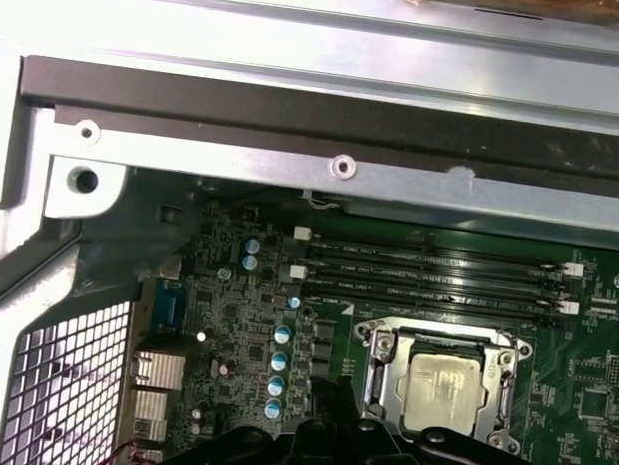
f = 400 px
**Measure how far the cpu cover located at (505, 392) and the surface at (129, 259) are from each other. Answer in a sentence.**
My estimate is 207 mm.

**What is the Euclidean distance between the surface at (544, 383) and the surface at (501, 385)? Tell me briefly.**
~29 mm

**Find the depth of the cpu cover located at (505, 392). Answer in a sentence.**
That's 218 mm.

